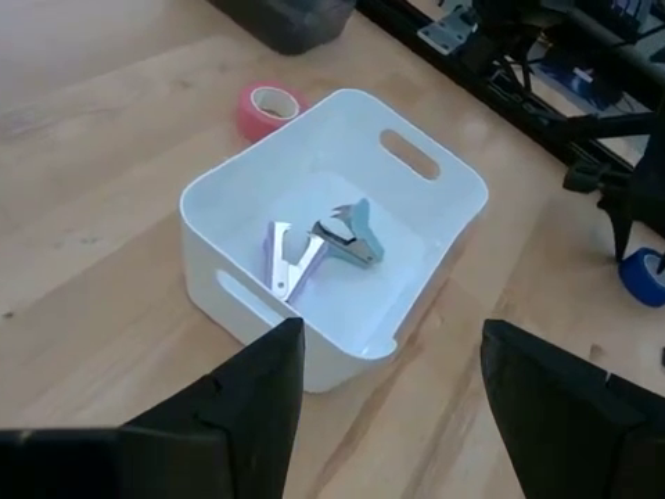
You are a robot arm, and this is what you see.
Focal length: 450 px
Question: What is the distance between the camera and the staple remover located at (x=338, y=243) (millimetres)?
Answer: 332

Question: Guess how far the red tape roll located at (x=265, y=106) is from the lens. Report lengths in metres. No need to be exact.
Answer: 0.41

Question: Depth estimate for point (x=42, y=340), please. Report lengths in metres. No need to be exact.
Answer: 0.25

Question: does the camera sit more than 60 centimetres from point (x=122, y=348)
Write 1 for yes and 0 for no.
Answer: 0

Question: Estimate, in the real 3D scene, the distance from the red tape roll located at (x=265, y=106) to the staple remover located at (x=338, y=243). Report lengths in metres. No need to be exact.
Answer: 0.16

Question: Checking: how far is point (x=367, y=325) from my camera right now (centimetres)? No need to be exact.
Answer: 32

